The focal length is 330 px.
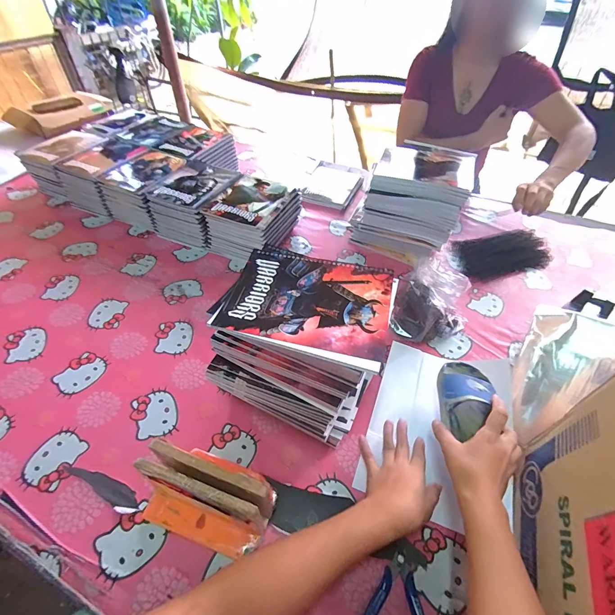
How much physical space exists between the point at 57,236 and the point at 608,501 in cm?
116.1

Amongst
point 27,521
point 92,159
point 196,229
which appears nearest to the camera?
point 27,521

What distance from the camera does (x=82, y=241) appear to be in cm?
86.6

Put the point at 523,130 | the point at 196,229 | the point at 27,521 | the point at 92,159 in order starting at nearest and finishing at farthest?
the point at 27,521, the point at 196,229, the point at 92,159, the point at 523,130

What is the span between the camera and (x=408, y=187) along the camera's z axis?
70.2cm

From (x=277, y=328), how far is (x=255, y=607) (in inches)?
10.19

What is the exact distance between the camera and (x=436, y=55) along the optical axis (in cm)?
101.3

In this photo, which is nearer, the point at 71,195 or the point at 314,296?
the point at 314,296

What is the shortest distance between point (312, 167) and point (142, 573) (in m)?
1.125

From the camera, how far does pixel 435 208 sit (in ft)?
2.342

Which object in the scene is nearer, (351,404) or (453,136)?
(351,404)

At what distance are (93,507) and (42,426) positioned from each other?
17.1 centimetres

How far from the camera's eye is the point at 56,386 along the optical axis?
0.581 metres

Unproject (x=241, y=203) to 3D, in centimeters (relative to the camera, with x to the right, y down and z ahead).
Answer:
(-15.7, -24.7, 78.7)

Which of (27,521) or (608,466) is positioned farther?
(27,521)

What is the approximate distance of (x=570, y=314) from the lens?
0.537 metres

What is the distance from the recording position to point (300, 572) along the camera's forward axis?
1.070 feet

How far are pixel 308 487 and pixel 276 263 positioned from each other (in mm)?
322

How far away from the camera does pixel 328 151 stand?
5.741 feet

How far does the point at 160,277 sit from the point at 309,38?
1.417 meters

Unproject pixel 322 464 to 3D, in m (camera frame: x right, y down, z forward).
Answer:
(0.023, 0.236, 0.500)

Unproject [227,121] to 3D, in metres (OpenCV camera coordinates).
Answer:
(-0.468, -1.082, 1.936)

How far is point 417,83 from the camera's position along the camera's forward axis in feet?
3.539
